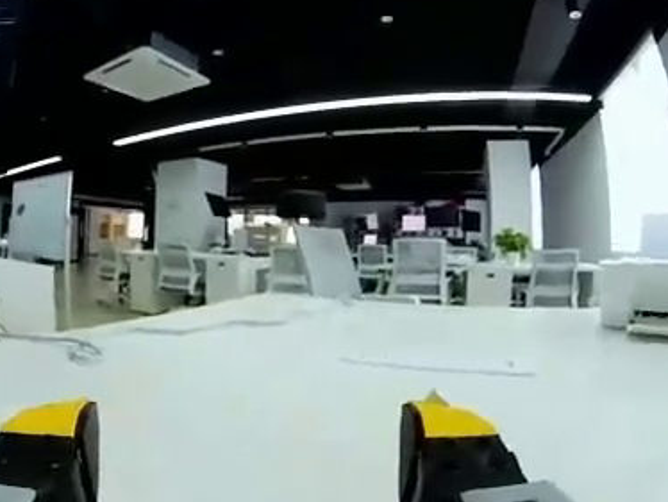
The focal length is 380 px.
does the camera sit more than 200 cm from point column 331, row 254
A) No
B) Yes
A
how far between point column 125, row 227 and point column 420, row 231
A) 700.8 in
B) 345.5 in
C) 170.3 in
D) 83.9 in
C
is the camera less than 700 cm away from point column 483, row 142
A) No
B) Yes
B
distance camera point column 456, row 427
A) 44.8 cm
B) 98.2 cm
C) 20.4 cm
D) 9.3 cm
D
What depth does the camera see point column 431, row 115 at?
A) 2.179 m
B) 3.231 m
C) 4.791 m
C
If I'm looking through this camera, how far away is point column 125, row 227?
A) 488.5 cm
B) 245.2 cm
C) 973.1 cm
A
